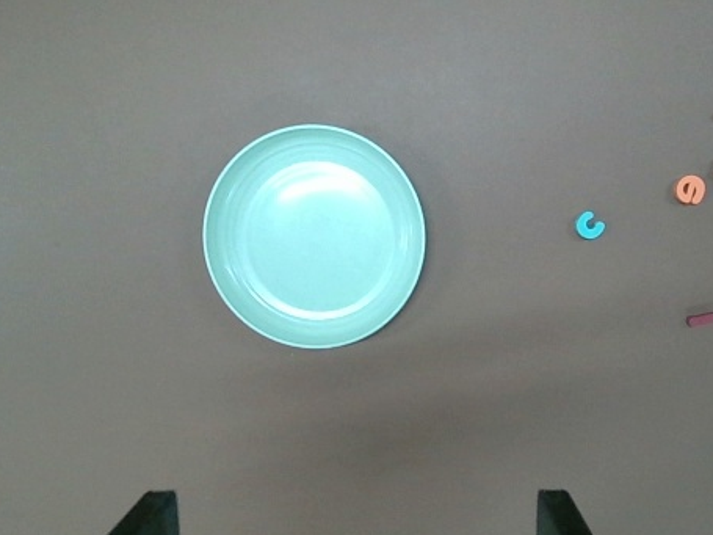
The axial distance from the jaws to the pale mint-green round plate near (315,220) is 39.7 cm.
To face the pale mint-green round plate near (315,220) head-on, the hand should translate 6.5 cm left and 7.6 cm up.
